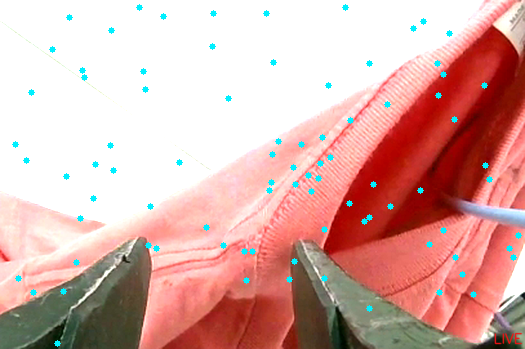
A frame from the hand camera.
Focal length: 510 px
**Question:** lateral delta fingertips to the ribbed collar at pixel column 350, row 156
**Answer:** Right: 3.8 centimeters.

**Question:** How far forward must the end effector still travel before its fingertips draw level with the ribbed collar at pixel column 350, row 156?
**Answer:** Approx. 2.0 centimeters.

